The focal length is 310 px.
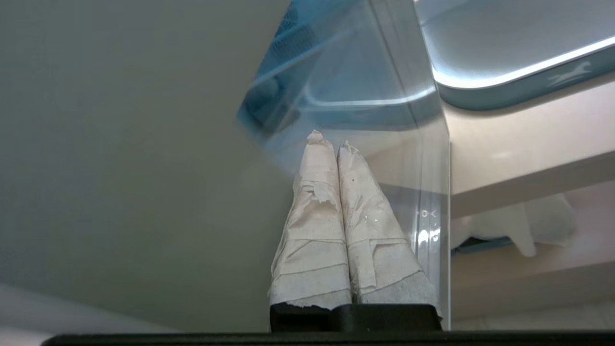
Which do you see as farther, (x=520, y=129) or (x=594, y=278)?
(x=594, y=278)

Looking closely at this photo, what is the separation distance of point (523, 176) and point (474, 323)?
2.851 ft

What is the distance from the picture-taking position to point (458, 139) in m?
0.506

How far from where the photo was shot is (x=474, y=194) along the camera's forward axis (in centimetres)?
46.5

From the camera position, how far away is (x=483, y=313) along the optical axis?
41.17 inches

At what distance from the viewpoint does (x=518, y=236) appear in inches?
29.82

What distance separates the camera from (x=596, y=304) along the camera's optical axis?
97.6cm

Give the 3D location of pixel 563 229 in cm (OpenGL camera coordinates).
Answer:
(64.6, -14.6, -78.6)

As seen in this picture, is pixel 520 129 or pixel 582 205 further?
pixel 582 205

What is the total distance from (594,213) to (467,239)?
30.1 centimetres

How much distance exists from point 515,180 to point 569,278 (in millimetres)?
605

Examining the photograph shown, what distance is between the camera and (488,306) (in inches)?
38.90

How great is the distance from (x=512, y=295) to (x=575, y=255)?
0.226 meters

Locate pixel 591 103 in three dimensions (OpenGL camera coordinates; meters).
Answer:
(0.397, 0.097, -0.436)

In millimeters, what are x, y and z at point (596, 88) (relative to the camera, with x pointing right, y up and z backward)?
(412, 121, -446)

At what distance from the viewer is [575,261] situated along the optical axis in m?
0.753

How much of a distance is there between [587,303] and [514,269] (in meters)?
0.431

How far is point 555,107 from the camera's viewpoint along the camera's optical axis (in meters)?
0.457

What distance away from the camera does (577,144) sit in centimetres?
41.8

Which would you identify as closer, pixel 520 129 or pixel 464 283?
pixel 520 129

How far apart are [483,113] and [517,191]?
0.449 ft
